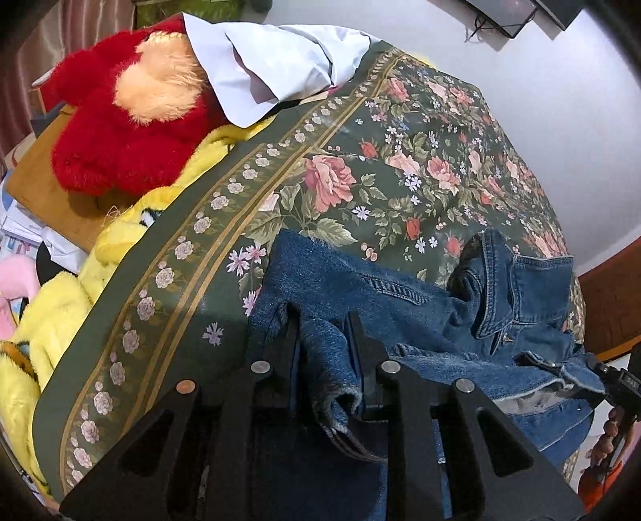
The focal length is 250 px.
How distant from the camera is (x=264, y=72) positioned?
23.4 cm

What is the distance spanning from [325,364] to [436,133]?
14.95 inches

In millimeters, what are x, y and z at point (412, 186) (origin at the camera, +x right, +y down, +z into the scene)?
(92, -72, 231)

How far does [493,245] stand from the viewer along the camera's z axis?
0.651 ft

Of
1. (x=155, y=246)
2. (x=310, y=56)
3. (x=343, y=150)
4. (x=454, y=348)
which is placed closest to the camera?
(x=155, y=246)

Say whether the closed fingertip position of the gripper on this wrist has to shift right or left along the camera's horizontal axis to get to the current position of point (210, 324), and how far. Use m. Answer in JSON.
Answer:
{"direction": "left", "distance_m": 0.051}

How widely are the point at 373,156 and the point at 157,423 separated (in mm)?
286

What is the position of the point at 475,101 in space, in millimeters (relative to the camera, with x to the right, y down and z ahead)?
(352, -356, 395)

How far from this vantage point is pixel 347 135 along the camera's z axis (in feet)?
0.795

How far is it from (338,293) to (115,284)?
12.4 centimetres

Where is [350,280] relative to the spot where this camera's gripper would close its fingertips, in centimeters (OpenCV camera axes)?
(1.6, -2.2, 0.7)

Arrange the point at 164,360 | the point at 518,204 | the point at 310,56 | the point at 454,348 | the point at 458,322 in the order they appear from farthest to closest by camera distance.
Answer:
1. the point at 518,204
2. the point at 310,56
3. the point at 458,322
4. the point at 454,348
5. the point at 164,360

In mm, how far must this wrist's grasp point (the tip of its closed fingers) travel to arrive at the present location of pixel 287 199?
80

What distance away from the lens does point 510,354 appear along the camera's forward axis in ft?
0.636

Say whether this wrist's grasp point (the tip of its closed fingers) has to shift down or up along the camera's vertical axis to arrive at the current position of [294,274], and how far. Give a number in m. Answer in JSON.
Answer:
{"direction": "up", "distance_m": 0.026}

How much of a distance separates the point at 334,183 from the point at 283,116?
0.356ft

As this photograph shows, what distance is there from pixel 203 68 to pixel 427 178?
0.921 feet

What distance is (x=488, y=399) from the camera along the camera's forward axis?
2.16 inches

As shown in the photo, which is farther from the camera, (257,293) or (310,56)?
(310,56)

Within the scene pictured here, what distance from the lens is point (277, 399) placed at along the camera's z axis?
67 millimetres

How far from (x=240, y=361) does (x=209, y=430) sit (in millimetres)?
46

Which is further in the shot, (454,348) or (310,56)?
(310,56)

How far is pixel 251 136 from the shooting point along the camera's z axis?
0.698ft

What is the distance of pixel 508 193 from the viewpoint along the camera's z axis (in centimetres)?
38.1

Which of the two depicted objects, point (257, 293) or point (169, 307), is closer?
point (169, 307)

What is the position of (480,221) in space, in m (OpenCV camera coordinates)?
(0.194, -0.044, 0.254)

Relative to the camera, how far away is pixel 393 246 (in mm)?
199
